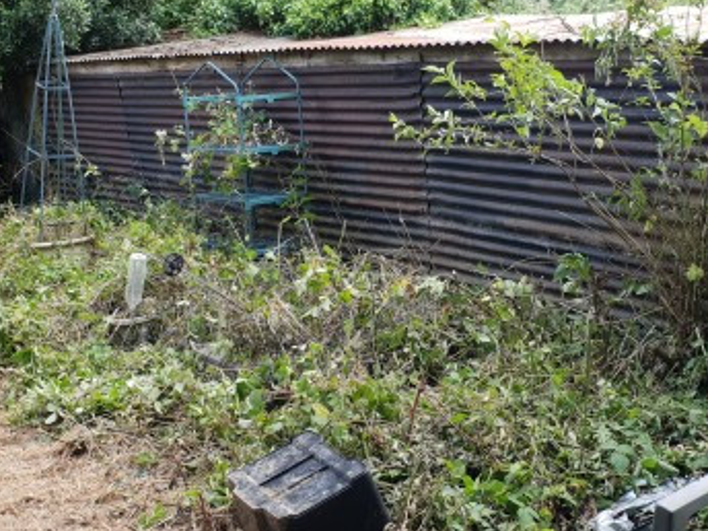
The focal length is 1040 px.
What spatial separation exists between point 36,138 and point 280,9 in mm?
3363

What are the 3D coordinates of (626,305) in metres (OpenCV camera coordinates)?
(1.48, 0.22, 5.66)

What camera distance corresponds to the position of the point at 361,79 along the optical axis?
7.69m

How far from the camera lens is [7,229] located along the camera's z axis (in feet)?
32.4

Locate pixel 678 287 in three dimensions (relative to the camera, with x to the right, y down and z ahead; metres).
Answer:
(1.57, 0.10, 5.03)

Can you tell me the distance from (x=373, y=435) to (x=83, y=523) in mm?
1371

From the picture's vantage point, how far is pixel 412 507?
373 cm

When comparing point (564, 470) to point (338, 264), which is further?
point (338, 264)

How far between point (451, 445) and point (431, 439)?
0.10 metres

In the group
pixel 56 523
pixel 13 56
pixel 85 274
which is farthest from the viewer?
pixel 13 56

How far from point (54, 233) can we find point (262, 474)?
6222mm

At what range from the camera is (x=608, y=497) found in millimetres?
4057

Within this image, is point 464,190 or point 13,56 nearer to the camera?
point 464,190

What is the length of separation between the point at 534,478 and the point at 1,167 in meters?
10.9

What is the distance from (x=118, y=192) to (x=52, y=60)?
6.17 feet

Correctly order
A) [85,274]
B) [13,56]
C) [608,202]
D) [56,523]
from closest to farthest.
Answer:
[56,523] < [608,202] < [85,274] < [13,56]

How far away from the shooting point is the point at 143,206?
1070 cm

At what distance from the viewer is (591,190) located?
591 cm

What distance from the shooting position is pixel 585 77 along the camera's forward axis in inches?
233

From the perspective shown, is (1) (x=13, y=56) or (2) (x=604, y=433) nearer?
(2) (x=604, y=433)

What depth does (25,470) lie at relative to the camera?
5183 mm

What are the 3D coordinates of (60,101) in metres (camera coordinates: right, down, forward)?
(-3.09, -1.72, 11.01)

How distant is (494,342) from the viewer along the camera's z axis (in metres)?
5.40
